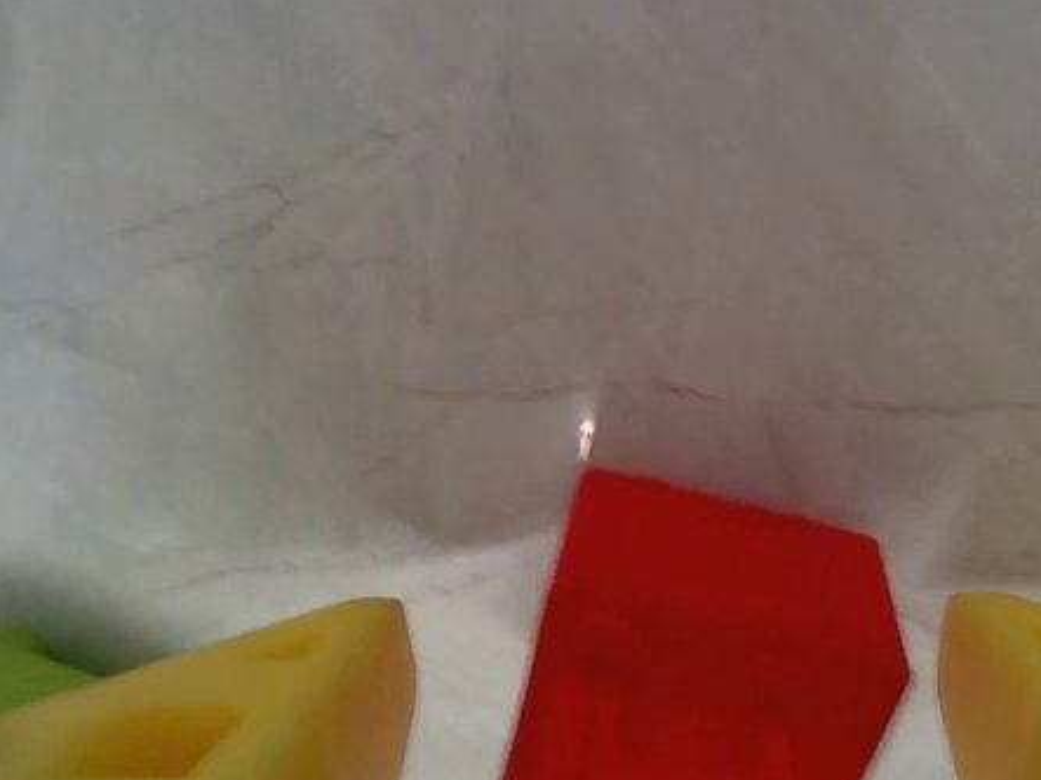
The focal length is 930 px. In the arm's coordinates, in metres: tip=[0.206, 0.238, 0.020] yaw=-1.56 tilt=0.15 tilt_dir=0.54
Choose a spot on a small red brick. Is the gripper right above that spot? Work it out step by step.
Small red brick: at (706, 644)
Going straight down, the gripper lands at: (673, 642)
Error right in the image ~ 0.004 m
Error up in the image ~ 0.010 m
Image right, in the arm's axes = (cos(yaw), sin(yaw)) = (cos(-1.56), sin(-1.56)) = (0.011, -1.000)
Image up, in the arm's axes = (-sin(yaw), cos(yaw)) = (1.000, 0.011)
Move = error right * image right + error up * image up = 0.004 * (0.011, -1.000) + 0.010 * (1.000, 0.011) = (0.010, -0.004) m
Goal = tip + move = (0.206, 0.238) + (0.010, -0.004) = (0.216, 0.234) m
Distance to move = sqrt(0.010**2 + (-0.004)**2) = 0.011 m
Lined up (within 0.02 m)? 0.011 < 0.02, so yes
